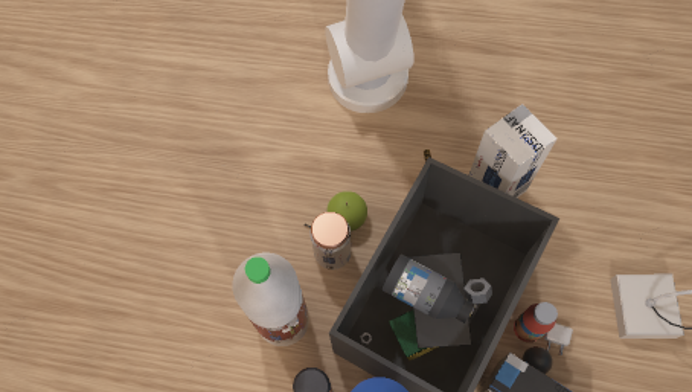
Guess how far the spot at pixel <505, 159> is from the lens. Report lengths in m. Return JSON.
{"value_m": 1.045}
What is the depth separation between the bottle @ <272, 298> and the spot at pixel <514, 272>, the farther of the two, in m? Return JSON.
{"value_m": 0.273}
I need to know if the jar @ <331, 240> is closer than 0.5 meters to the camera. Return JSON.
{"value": false}
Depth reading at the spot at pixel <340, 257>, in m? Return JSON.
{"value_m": 1.118}
